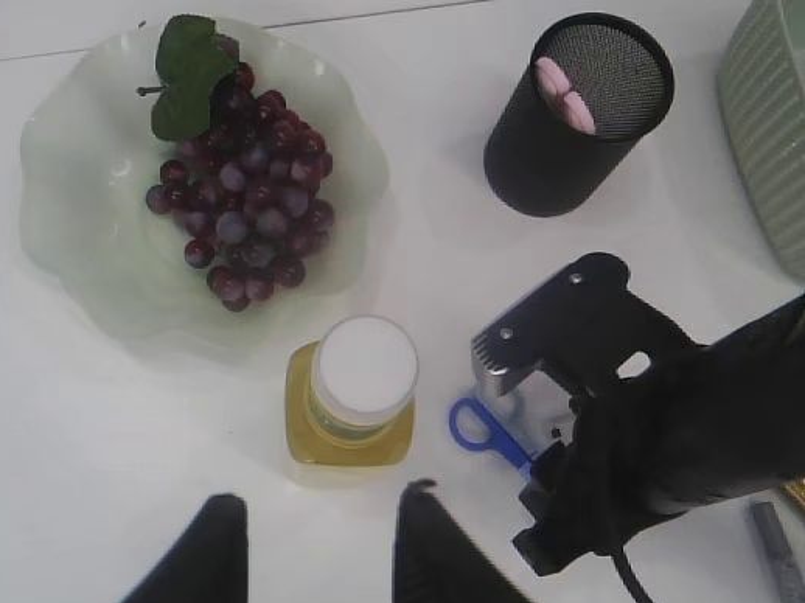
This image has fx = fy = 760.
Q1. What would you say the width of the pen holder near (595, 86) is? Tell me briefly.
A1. A gripper closing on the pen holder near (595, 86) needs an opening of about 7.6cm.

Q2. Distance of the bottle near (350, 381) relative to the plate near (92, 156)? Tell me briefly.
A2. The distance from the plate near (92, 156) to the bottle near (350, 381) is 29.6cm.

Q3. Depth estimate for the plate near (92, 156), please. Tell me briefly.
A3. The plate near (92, 156) is at a depth of 49.2cm.

